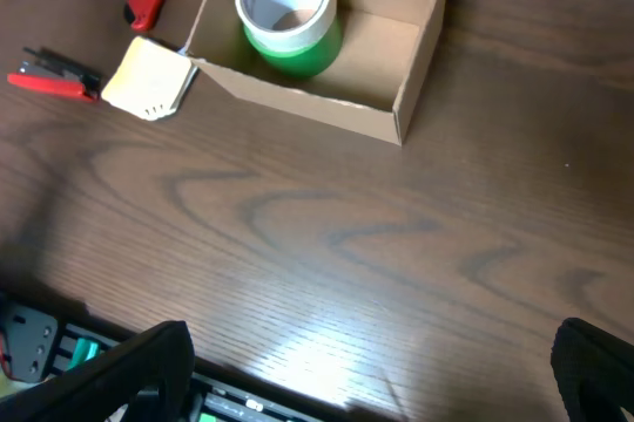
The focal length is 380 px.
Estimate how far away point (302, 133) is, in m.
0.403
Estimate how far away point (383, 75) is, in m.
0.398
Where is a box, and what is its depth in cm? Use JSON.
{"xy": [375, 115], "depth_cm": 30.9}
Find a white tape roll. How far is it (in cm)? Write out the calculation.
Position in the image: (285, 39)
Edges: (247, 26), (329, 26)
Size in the image = 329 - 247 = 82 px
Actual size: about 6.8 cm
Depth = focal length * actual size / size in the image = 380 * 6.8 / 82 = 31.5 cm
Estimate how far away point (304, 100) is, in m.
0.319
